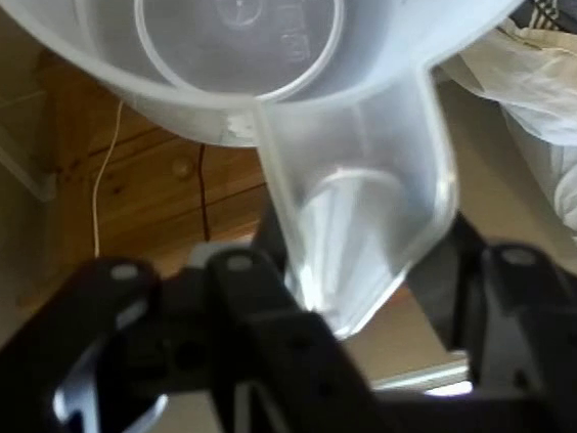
Can you tell how far the handle is from the camera?
About 14.8 centimeters
How wide does the hand have to open to take the handle?
About 3.5 centimeters
